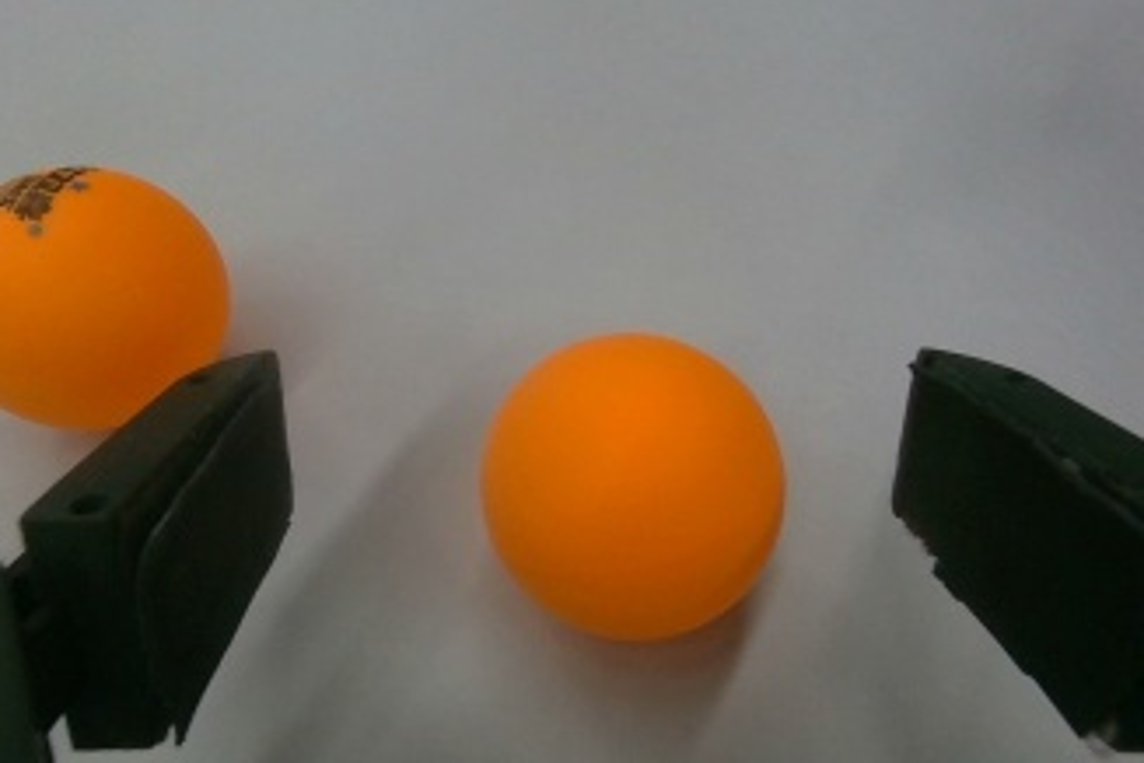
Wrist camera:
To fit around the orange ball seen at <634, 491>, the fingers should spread 3.6 cm.
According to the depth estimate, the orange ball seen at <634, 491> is 8.6 cm from the camera.
